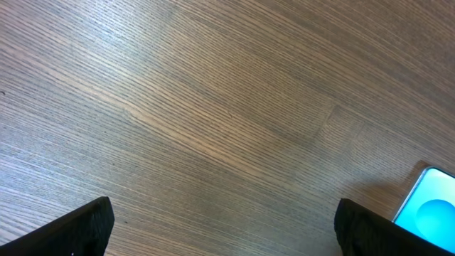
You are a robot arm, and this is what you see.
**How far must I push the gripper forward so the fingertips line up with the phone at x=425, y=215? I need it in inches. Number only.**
4.2

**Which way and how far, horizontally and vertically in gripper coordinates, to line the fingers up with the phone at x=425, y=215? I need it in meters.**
0.209 to the right, then 0.116 down

